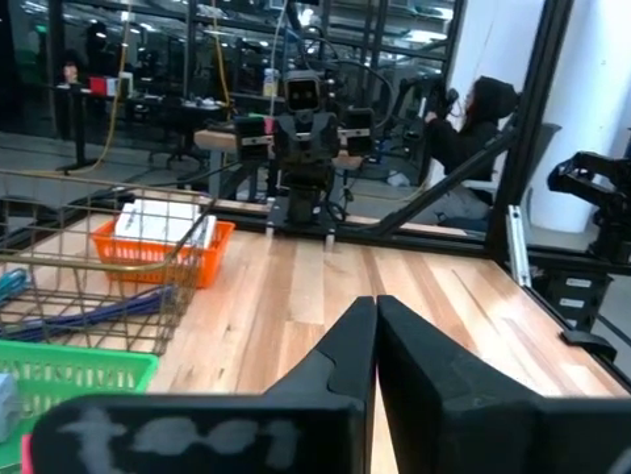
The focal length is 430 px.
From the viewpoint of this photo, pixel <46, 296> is 47.2cm away.
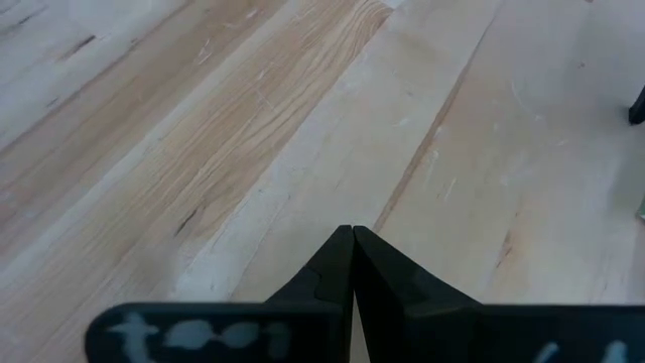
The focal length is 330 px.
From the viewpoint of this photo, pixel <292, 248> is 10.4cm away.
